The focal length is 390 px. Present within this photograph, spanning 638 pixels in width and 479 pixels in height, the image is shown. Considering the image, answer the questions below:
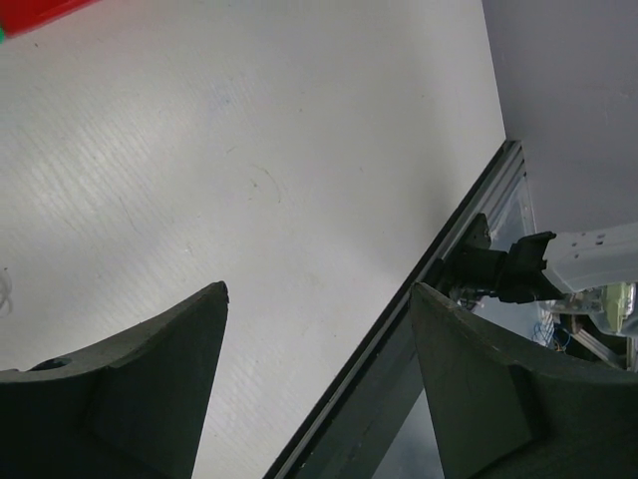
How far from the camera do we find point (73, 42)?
0.23 m

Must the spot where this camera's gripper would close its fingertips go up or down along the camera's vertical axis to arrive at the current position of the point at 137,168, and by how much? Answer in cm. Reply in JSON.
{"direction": "up", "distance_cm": 7.0}

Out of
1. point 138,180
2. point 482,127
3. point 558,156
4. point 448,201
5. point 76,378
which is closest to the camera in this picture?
point 76,378

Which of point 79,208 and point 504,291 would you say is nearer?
point 79,208

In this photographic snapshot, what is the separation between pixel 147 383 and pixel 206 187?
0.24 meters

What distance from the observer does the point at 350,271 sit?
435mm

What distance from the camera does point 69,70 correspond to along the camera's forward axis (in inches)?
9.10

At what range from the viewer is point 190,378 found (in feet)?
0.36

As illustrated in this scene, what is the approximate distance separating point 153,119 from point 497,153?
61.6 cm

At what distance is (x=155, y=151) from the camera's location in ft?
0.89

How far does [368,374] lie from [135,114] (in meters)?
0.37

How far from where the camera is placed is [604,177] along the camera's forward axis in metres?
0.70

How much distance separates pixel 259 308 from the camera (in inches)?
13.84

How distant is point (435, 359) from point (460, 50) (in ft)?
1.84

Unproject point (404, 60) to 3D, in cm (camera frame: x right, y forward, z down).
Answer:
(9.9, 46.3, -22.1)

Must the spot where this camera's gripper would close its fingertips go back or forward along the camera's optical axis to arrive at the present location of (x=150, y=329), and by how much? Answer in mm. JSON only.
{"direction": "back", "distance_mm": 53}

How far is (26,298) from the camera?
228 mm

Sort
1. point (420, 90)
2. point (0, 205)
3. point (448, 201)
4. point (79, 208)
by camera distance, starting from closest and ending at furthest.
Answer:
point (0, 205) → point (79, 208) → point (420, 90) → point (448, 201)

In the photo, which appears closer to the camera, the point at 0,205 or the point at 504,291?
the point at 0,205

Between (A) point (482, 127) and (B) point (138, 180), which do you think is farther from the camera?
(A) point (482, 127)

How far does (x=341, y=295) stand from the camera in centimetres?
42.9

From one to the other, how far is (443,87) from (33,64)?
1.538 ft

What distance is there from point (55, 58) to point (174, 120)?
7.6 centimetres

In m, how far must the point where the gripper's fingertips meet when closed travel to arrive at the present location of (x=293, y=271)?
0.23

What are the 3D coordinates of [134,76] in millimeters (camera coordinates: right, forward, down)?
(-124, 256, -112)

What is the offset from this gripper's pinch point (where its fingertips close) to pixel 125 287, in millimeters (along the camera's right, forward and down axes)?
(-133, 118, 12)

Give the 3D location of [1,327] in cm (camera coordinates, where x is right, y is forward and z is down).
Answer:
(-18.4, 22.2, 4.7)
